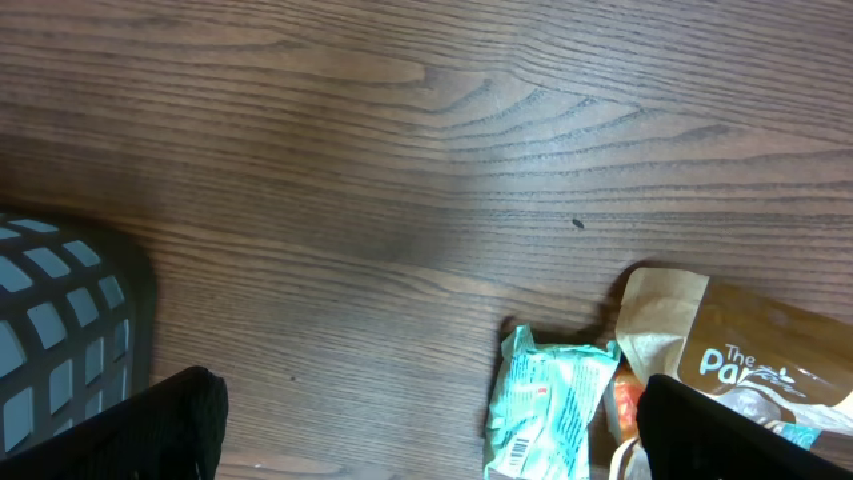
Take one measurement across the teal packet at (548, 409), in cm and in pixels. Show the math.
Real size ≈ 6.3 cm
Opposite edges: (492, 399), (591, 418)
Size in pixels = √((591 - 492)² + (418 - 399)²) = 101 px
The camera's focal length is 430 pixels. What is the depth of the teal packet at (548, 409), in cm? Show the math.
Depth = focal length × real size / size in pixels = 430 × 6.3 / 101 = 26.8 cm
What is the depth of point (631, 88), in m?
0.256
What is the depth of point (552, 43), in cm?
25.1
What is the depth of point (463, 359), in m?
0.297
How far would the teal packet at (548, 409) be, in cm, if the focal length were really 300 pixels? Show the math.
Depth = focal length × real size / size in pixels = 300 × 6.3 / 101 = 18.7 cm
